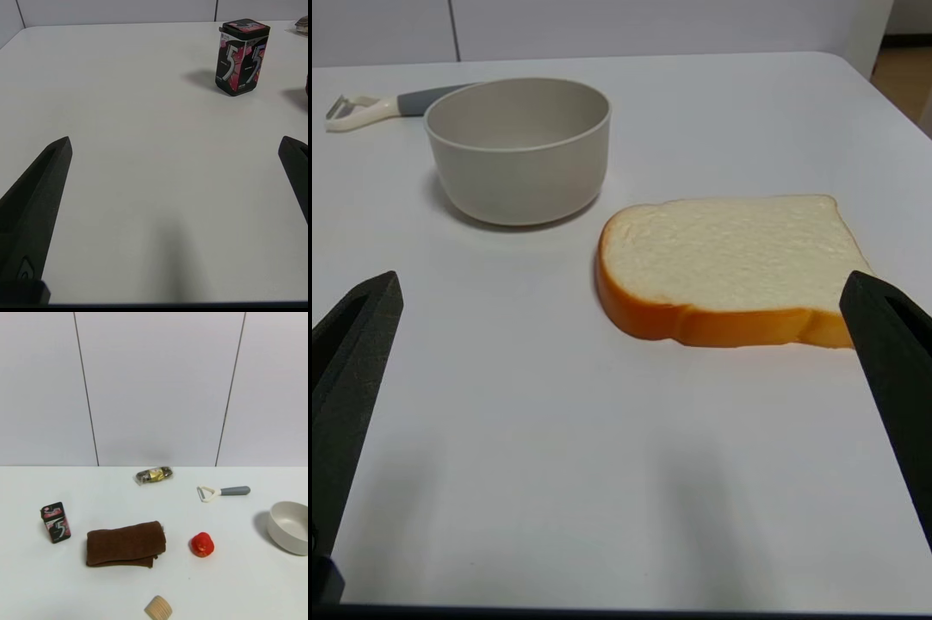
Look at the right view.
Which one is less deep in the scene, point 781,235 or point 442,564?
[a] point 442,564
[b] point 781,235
a
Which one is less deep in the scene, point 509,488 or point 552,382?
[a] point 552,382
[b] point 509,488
b
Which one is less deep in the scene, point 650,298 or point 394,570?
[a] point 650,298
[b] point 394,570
b
